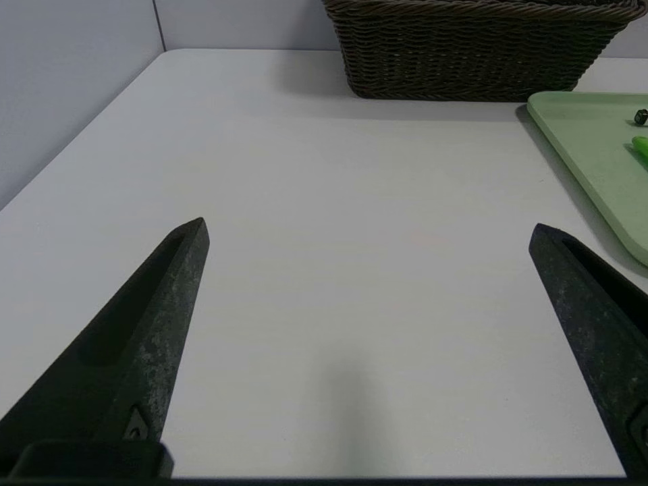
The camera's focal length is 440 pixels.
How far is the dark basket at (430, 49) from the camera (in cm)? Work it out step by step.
Real span ≈ 24.4 cm
Opposite edges: (341, 50), (601, 50)
Span in the image = 601 − 341 = 260 px
Depth = focal length × real span ÷ span in the image = 440 × 24.4 ÷ 260 = 41.3 cm
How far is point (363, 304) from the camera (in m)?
0.24
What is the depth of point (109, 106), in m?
0.45
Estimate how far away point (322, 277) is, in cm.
26.0
